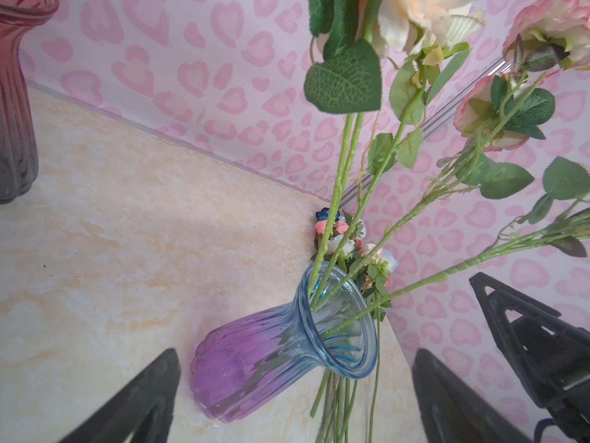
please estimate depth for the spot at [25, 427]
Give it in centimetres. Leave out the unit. 21.1
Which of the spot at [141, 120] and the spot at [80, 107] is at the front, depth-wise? spot at [80, 107]
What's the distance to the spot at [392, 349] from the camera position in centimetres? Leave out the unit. 67.5
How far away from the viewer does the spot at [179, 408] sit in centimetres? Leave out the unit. 29.1
